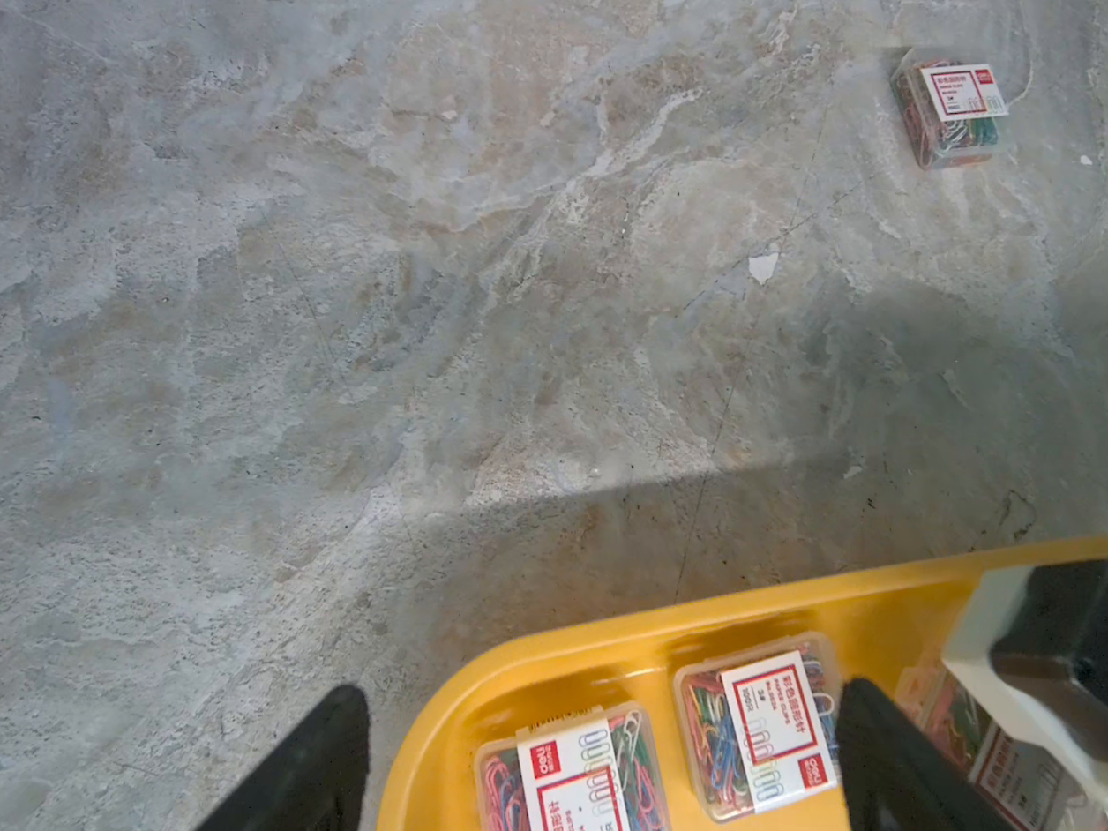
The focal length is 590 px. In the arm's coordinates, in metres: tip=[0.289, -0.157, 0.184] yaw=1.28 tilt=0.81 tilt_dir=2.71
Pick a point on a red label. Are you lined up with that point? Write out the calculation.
Red label: at (544, 757)
Where the gripper would land, going straight down: (554, 641)
Error right in the image ≈ 0.000 m
Error up in the image ≈ -0.040 m
Image right, in the arm's axes = (cos(yaw), sin(yaw)) = (cos(1.28), sin(1.28)) = (0.287, 0.958)
Image up, in the arm's axes = (-sin(yaw), cos(yaw)) = (-0.958, 0.287)
Move = error right · image right + error up · image up = 0.000 · (0.287, 0.958) + (-0.040) · (-0.958, 0.287) = (0.038, -0.011) m
Target = tip + move = (0.289, -0.157) + (0.038, -0.011) = (0.327, -0.168) m
Length of the move = √(0.038² + (-0.011)²) = 0.040 m
Lined up (within 0.02 m)? 0.040 ≥ 0.02, so no
